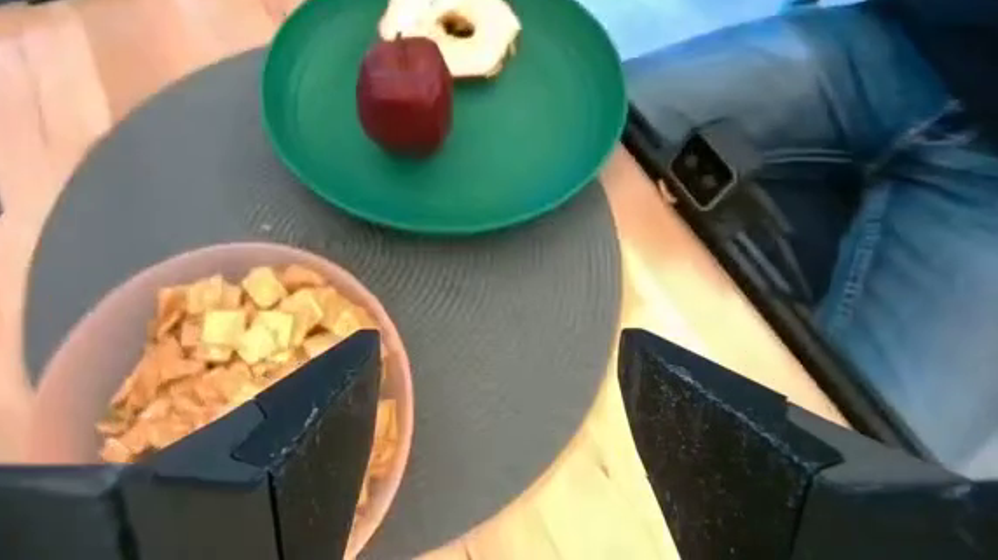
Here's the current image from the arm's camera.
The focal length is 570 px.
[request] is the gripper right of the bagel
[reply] Yes
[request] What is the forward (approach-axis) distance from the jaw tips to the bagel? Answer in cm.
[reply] 37.9
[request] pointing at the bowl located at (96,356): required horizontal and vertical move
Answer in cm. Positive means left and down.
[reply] 18.3, 8.8
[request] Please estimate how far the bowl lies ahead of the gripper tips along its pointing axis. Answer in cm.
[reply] 14.5
